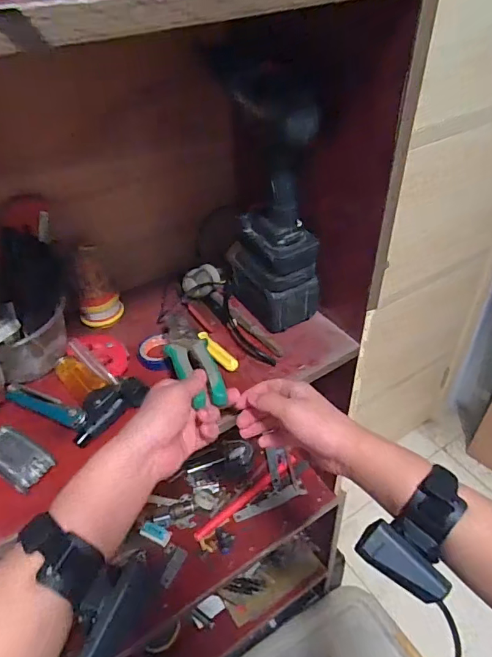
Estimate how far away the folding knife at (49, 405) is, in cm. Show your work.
Opposite edges: (6, 390), (83, 422)
True span across the view ~ 9.4 cm
Span in the image = sqrt((83 - 6)**2 + (422 - 390)**2) = 83 px
Focal length ~ 450 px
Distance = focal length * true span / span in the image = 450 * 9.4 / 83 = 51.0 cm
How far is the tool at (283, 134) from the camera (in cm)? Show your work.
Opposite edges: (255, 60), (283, 331)
True span across the view ~ 33.0 cm
Span in the image = sqrt((283 - 255)**2 + (331 - 60)**2) = 272 px
Distance = focal length * true span / span in the image = 450 * 33.0 / 272 = 54.6 cm
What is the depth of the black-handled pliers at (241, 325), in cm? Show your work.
Opposite edges: (212, 292), (274, 366)
True span across the view ~ 13.1 cm
Span in the image = sqrt((274 - 212)**2 + (366 - 292)**2) = 97 px
Distance = focal length * true span / span in the image = 450 * 13.1 / 97 = 60.8 cm
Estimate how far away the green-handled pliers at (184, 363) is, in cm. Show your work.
Opposite edges: (167, 314), (219, 408)
True span across the view ~ 12.5 cm
Span in the image = sqrt((219 - 167)**2 + (408 - 314)**2) = 107 px
Distance = focal length * true span / span in the image = 450 * 12.5 / 107 = 52.6 cm
